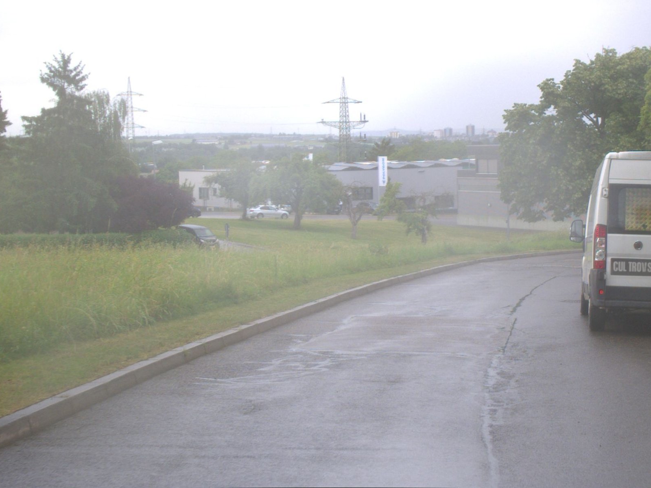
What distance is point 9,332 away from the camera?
521 inches

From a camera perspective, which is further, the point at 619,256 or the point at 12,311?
the point at 619,256

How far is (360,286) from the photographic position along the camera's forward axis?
28.0m

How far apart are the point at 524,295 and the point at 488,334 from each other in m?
9.23

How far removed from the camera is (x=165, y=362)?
1363 cm

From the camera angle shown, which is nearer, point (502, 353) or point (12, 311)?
point (12, 311)

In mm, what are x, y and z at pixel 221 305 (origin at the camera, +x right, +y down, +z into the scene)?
(-1566, 915, 21028)

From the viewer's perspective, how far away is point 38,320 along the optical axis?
13.9m

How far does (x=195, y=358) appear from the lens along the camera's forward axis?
1473cm

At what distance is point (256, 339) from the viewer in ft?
58.4

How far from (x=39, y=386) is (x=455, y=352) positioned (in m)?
6.11

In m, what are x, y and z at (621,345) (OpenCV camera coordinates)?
(3.73, 1.27, 17.54)

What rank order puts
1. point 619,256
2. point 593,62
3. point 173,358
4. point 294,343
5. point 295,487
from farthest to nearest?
point 593,62 > point 619,256 > point 294,343 > point 173,358 > point 295,487

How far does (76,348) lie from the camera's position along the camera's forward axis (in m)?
14.2

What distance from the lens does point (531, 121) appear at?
215ft

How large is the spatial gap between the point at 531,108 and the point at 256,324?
159ft

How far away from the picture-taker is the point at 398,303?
25430 mm

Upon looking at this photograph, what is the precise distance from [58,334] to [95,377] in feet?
7.58

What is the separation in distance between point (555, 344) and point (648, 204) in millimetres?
2580

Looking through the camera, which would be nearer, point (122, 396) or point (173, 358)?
point (122, 396)

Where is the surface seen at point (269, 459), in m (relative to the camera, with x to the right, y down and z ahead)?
(-0.36, 1.37, 8.96)

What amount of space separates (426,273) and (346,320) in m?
13.3

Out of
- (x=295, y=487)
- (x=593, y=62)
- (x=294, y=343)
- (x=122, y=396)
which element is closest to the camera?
(x=295, y=487)
